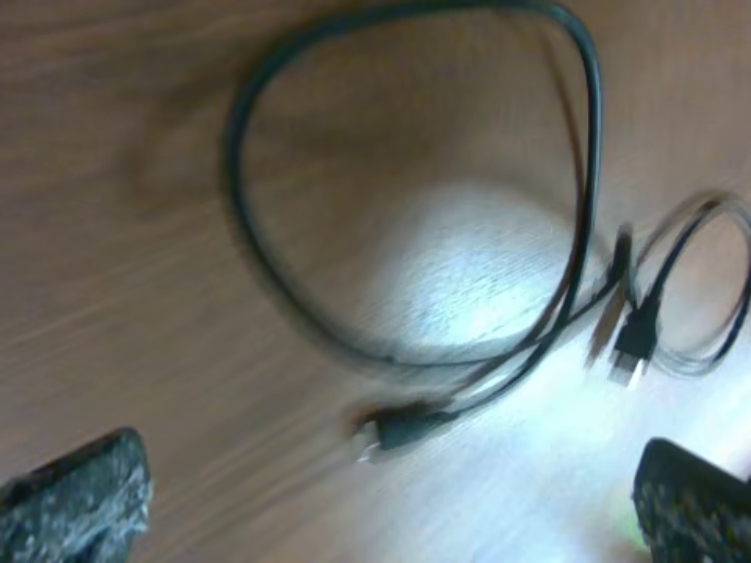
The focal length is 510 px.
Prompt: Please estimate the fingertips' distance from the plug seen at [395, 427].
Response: Roughly 12.5 cm.

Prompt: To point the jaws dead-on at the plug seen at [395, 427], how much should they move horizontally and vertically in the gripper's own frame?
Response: Left: 0.2 cm and down: 7.9 cm.

